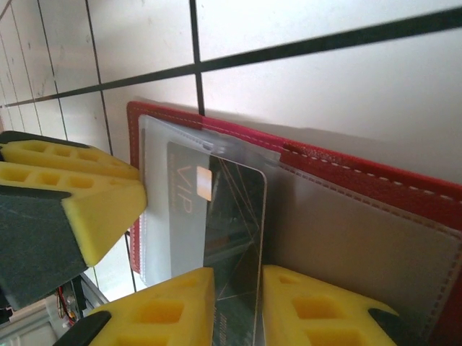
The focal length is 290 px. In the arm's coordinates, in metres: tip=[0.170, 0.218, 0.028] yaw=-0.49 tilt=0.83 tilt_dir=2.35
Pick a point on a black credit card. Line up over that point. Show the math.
Black credit card: at (234, 238)
Spot straight below the gripper: (237, 280)
Offset right in the picture ≈ -0.002 m
Offset up in the picture ≈ 0.015 m
Picture right, in the arm's axes = (cos(yaw), sin(yaw)) = (cos(-0.49), sin(-0.49)) = (0.882, -0.471)
Picture up, in the arm's axes = (-sin(yaw), cos(yaw)) = (0.471, 0.882)
Move = offset right · picture right + offset up · picture up = -0.002 · (0.882, -0.471) + 0.015 · (0.471, 0.882) = (0.005, 0.014) m
New position = tip + move = (0.170, 0.218) + (0.005, 0.014) = (0.175, 0.232) m
Distance to move = √(0.005² + 0.014²) = 0.015 m
Already lined up (within 0.02 m)? 0.015 < 0.02, so yes
